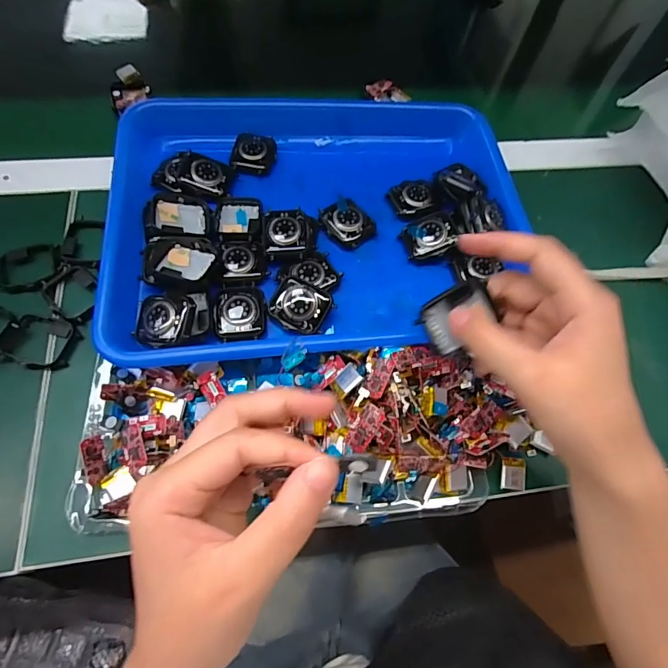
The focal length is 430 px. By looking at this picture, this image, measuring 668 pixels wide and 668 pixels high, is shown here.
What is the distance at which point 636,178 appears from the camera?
40.9 centimetres

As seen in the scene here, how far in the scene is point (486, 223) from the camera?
13.27 inches

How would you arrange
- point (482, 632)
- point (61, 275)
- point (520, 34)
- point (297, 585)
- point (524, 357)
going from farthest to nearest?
1. point (520, 34)
2. point (297, 585)
3. point (61, 275)
4. point (482, 632)
5. point (524, 357)

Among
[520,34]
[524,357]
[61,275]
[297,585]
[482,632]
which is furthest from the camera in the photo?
[520,34]

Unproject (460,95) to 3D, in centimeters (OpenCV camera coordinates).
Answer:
(56.6, -107.2, 191.1)

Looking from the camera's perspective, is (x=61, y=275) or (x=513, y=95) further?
(x=513, y=95)

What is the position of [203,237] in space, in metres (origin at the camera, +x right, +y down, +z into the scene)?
(-0.099, -0.073, 0.323)

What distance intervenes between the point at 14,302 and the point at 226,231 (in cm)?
16.7

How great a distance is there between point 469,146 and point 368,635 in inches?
17.77

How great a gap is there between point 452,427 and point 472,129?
285mm

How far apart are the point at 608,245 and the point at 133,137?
1.553 feet

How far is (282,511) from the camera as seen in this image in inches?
6.19

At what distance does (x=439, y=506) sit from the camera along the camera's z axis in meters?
0.276

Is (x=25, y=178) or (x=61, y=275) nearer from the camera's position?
(x=61, y=275)

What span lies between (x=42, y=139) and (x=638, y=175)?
0.870 m

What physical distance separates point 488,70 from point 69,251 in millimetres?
1974

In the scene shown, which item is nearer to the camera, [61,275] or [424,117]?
[61,275]

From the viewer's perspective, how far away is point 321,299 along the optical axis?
30.8 cm

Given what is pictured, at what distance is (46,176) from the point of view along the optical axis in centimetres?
38.5

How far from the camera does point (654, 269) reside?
0.366m

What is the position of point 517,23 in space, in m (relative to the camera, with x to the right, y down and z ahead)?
(0.672, -1.139, 1.563)

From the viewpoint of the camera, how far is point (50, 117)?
791 mm

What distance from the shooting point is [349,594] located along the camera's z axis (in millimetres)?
400
